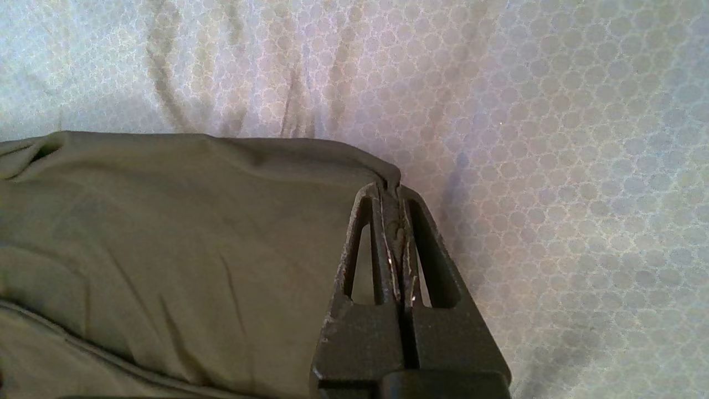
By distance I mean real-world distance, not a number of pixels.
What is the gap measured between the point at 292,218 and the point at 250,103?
7.4 centimetres

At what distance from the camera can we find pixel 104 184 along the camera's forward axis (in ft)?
0.728

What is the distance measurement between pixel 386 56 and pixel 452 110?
0.042m

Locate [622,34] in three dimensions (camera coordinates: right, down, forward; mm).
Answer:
(110, -69, 147)

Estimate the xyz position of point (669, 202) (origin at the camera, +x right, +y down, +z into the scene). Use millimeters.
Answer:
(132, 1, 149)

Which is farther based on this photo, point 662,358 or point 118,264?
point 118,264

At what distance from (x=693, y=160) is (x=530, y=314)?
93 mm

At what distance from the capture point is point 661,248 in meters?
0.151

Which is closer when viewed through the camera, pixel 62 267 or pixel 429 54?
pixel 429 54

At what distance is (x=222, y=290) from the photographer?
8.09 inches

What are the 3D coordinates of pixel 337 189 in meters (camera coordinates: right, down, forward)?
(-0.009, -0.006, 0.173)

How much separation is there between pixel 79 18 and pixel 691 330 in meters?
0.383

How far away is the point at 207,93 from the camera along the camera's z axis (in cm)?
21.6

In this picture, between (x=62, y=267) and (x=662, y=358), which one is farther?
(x=62, y=267)

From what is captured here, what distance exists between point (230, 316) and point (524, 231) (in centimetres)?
16.5

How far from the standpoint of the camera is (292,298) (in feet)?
0.626

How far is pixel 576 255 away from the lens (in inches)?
6.39

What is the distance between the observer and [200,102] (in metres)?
0.218

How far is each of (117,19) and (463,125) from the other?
0.753 feet

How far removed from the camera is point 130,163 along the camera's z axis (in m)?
0.212

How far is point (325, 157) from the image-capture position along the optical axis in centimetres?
17.8
